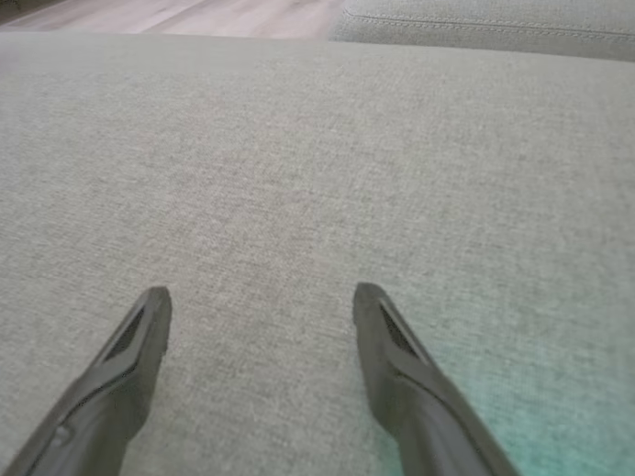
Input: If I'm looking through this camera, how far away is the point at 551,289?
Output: The z-distance from the camera to the point at 551,289 is 0.120 m.
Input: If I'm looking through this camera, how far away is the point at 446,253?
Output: The z-distance from the camera to the point at 446,253 is 0.130 m.
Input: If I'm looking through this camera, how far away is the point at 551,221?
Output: The z-distance from the camera to the point at 551,221 is 0.140 m.
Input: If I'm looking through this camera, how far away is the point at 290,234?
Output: The z-distance from the camera to the point at 290,234 is 0.136 m.
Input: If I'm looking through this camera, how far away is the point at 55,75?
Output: The z-distance from the camera to the point at 55,75 is 0.259 m.
